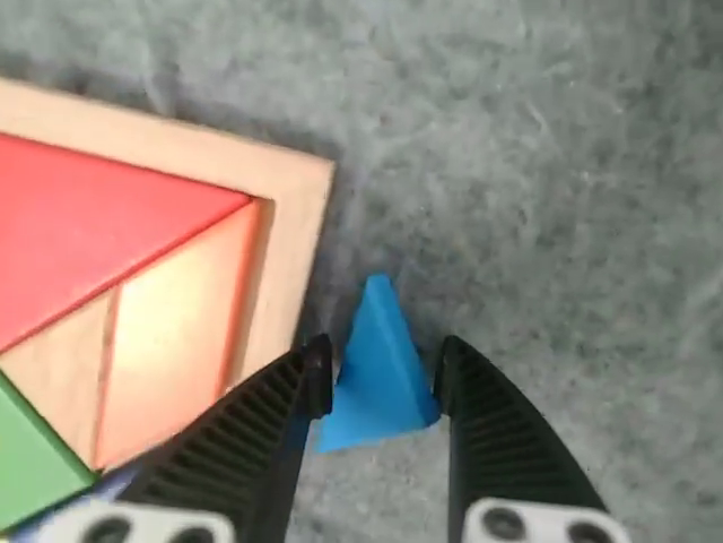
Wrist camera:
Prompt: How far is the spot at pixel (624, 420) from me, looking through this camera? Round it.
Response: 13 cm

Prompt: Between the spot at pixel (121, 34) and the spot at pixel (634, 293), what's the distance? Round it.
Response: 13 cm

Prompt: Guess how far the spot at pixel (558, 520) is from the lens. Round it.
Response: 7 cm

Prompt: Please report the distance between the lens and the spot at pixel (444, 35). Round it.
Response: 10 cm

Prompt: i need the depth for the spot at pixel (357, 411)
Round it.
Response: 12 cm

